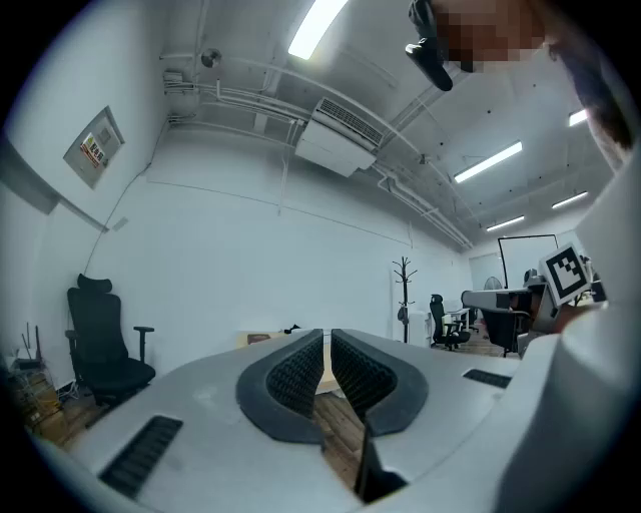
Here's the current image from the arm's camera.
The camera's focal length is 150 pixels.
Let me know the depth of the surface at (413,228). Report lengths in feet. Reply in plain English.

The camera is separated from the surface at (413,228) by 9.8 ft.

Need to know the nearer one: the surface at (395,205) or the surface at (212,331). Reply in plain English.

For the surface at (395,205) versus the surface at (212,331), closer to the camera is the surface at (212,331).

Please tell me the depth of the surface at (386,139) as seen from the camera. Report lengths in feet. Reply in plain English.

The z-distance from the camera to the surface at (386,139) is 6.2 ft.

Say whether the surface at (245,157) sits closer to the lens than the surface at (452,206) does.

Yes.

I want to know how far the surface at (417,218) is from the camera. Report lengths in feet. Reply in plain English.

The surface at (417,218) lies at roughly 10.6 ft from the camera.

Estimate how far the surface at (212,331) lies from the surface at (417,218) in the physical scene. Report lengths in feet. Reply in plain English.

The distance from the surface at (417,218) to the surface at (212,331) is 13.7 ft.

Estimate, in the real 3D scene, the distance from the surface at (245,157) to the surface at (386,139). Report lengths in feet. Reply in plain English.

The direct distance between the surface at (245,157) and the surface at (386,139) works out to 6.6 ft.

